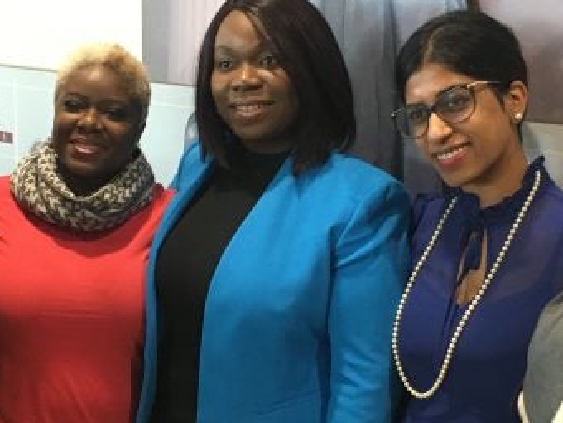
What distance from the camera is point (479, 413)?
4.50ft

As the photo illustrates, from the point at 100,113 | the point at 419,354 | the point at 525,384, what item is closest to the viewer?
the point at 525,384

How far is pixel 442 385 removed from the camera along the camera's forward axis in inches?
55.3

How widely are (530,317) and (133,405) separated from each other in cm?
76

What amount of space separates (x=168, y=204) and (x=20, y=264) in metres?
0.31

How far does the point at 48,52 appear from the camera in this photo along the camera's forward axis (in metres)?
2.55

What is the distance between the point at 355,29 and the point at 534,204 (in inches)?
23.5

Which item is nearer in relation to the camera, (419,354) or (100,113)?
(419,354)

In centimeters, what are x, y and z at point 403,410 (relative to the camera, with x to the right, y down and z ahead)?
(20, 32, 151)

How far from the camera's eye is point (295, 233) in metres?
1.52

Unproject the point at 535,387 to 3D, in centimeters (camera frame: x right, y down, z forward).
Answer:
(31, 22, 117)

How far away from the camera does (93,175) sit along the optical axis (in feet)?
5.64

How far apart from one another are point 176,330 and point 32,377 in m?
0.29

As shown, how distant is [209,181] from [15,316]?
17.1 inches

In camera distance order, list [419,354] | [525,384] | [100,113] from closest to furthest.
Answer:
1. [525,384]
2. [419,354]
3. [100,113]

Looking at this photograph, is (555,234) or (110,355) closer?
(555,234)

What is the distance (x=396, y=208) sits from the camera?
1549mm

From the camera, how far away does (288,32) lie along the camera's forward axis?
5.08ft

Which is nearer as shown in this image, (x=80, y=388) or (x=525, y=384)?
(x=525, y=384)

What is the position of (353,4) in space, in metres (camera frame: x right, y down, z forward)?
(0.14, -0.40, 1.83)

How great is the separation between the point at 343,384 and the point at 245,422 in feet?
0.60

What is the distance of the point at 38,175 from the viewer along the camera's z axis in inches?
66.9

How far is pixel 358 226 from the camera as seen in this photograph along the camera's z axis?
1.50 metres
